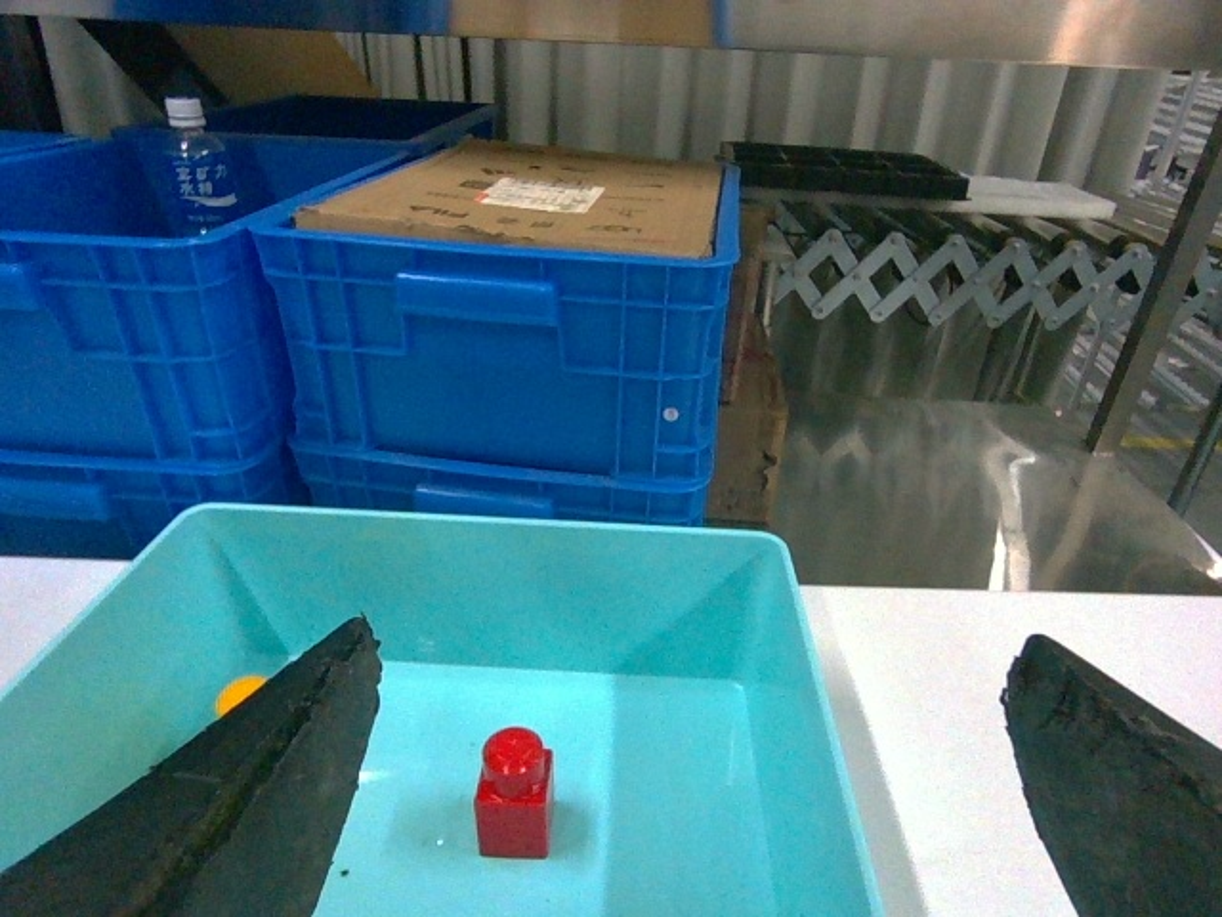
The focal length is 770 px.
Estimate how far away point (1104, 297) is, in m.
1.393
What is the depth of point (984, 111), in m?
1.771
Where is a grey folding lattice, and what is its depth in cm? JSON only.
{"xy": [953, 268], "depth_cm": 137.0}
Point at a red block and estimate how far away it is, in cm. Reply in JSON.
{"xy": [514, 791], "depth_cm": 32.3}
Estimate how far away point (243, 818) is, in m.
0.070
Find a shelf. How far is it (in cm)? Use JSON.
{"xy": [1156, 287], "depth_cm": 114.0}
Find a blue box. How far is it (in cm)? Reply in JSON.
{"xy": [478, 574], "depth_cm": 41.2}
